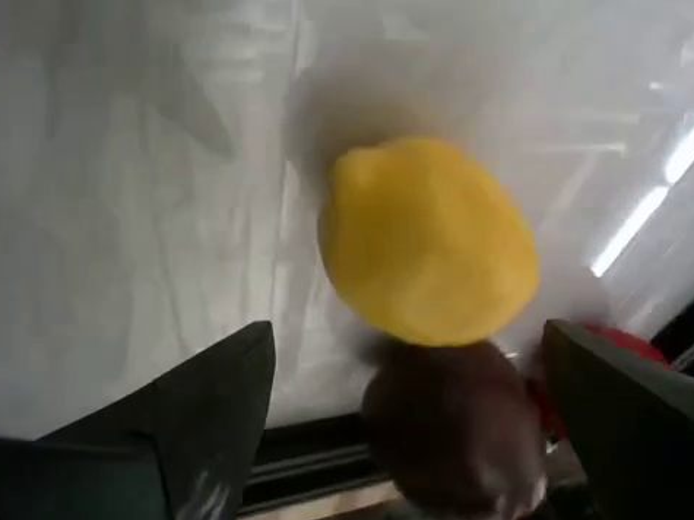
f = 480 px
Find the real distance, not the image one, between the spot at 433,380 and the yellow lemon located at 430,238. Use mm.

96mm

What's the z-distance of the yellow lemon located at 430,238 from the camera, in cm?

10.4cm

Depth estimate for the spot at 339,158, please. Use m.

0.121m

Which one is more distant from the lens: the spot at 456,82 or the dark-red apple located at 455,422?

the dark-red apple located at 455,422

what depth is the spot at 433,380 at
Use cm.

18.2cm

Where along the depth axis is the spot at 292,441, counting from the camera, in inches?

8.9in

